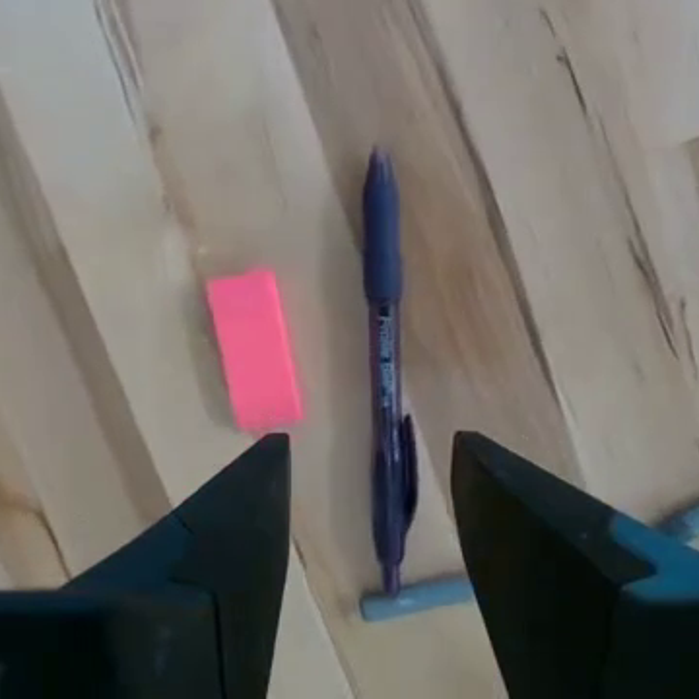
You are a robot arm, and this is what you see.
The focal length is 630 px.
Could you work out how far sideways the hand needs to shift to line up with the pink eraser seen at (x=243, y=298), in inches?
left: 1.3 inches
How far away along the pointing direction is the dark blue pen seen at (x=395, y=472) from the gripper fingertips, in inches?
3.1 inches
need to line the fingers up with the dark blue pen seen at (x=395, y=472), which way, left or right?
right
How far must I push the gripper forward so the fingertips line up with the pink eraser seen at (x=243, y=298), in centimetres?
9.1 centimetres
